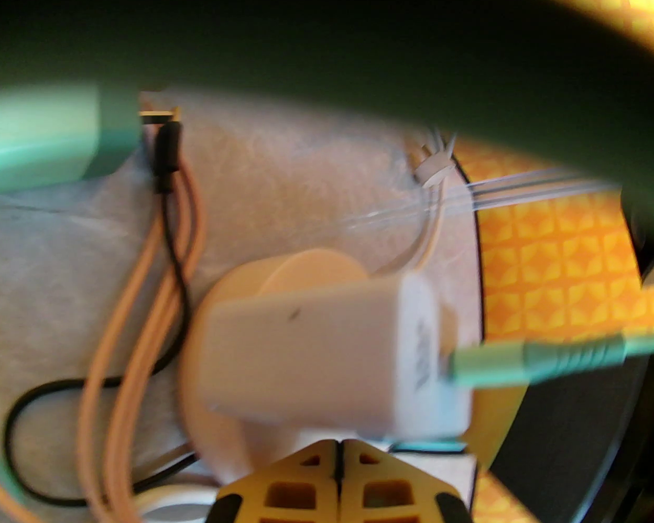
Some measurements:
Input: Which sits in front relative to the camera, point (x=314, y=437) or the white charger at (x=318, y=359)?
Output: white charger at (x=318, y=359)
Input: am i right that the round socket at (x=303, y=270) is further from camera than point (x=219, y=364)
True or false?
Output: True
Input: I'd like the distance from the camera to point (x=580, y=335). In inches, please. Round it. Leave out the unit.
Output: 16
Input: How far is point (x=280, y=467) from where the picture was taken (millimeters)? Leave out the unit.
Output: 70
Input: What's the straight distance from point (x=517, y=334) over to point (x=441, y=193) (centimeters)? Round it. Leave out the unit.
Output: 28
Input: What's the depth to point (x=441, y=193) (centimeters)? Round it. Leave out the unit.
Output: 36
